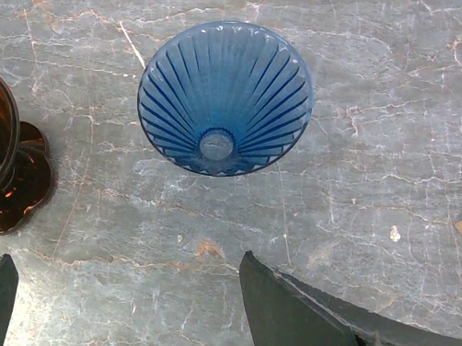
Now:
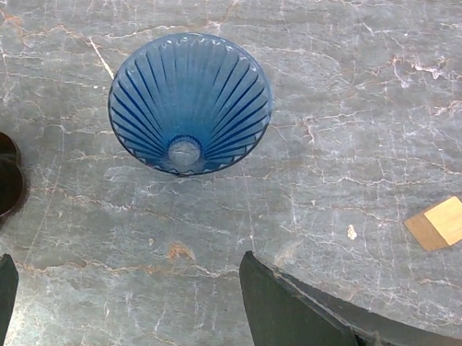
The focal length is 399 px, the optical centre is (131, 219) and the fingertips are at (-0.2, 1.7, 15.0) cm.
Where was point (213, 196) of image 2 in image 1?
[246, 192]
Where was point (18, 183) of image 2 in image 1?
[47, 176]
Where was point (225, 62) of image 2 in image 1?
[263, 50]
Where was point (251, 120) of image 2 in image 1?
[290, 116]
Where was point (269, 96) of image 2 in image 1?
[309, 87]
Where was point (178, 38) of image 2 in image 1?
[213, 26]
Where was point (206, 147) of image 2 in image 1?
[240, 142]
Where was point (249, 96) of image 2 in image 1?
[289, 89]
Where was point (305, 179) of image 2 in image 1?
[345, 176]
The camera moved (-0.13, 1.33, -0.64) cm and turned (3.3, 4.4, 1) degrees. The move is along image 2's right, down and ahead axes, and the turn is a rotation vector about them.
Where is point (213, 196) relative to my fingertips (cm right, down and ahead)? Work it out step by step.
Match in image 1: (246, 192)
Lens distortion: small
Corrected for the turn = (246, 192) rotated by (-3.3, -4.4, -1) degrees = (213, 214)
Parallax in y = 214 - 196 = 18 px
Pixels from centre = 214 - 219 = -5 px
Depth = (focal length * move down - pixels from centre * move ahead) / parallax = (399 * 1.33 - (-5) * (-0.64)) / 18 = (530.67 - 3.2) / 18 = 527.47 / 18 = 29.3 cm
Right of the camera = (x - centre x) * depth / focal length = (213 - 131) * 29.3 / 399 = 6.0 cm
Down from the camera = (y - centre y) * depth / focal length = (196 - 219) * 29.3 / 399 = -1.7 cm
From the fingertips = (right, down, depth) - fingertips = (6.0, -1.7, 29.3) - (-0.2, 1.7, 15.0) = (6.2, -3.4, 14.3) cm
Is that point where the fingertips would close? no
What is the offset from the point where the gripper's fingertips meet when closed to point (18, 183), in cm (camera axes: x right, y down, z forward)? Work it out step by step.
Match in image 1: (47, 176)
Lens distortion: small
Corrected for the turn = (47, 176) rotated by (-3.3, -4.4, -1) degrees = (14, 200)
Parallax in y = 200 - 183 = 17 px
Pixels from centre = 200 - 219 = -19 px
Depth = (focal length * move down - pixels from centre * move ahead) / parallax = (399 * 1.33 - (-19) * (-0.64)) / 17 = (530.67 - 12.16) / 17 = 518.51 / 17 = 30.5 cm
Right of the camera = (x - centre x) * depth / focal length = (18 - 131) * 30.5 / 399 = -8.6 cm
Down from the camera = (y - centre y) * depth / focal length = (183 - 219) * 30.5 / 399 = -2.8 cm
From the fingertips = (right, down, depth) - fingertips = (-8.6, -2.8, 30.5) - (-0.2, 1.7, 15.0) = (-8.4, -4.5, 15.5) cm
Is that point where the fingertips would close? no
